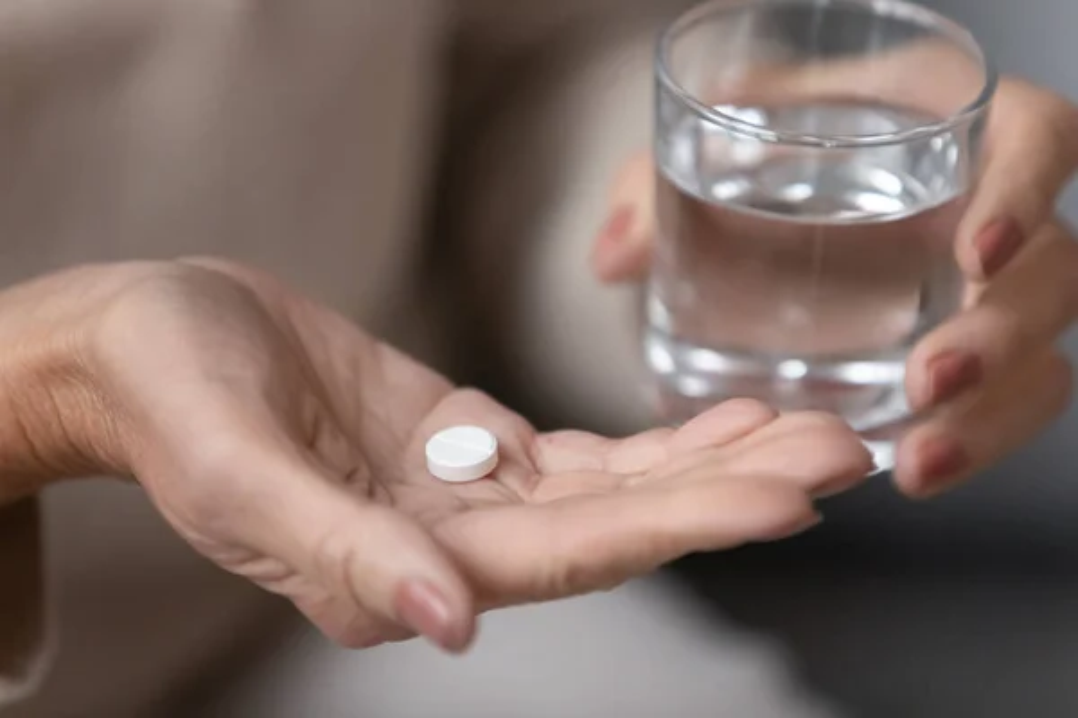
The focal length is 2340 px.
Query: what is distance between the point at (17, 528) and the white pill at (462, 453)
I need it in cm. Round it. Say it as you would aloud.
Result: Thirteen centimetres.
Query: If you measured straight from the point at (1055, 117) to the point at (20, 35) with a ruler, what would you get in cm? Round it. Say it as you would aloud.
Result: Twenty-three centimetres.
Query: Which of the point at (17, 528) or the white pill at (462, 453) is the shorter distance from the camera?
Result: The white pill at (462, 453).
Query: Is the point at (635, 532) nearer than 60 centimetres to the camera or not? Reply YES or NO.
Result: YES.
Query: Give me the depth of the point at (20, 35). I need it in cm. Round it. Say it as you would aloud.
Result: Fifty-two centimetres.
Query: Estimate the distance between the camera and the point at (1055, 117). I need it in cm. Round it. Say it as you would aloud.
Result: Fifty-three centimetres.
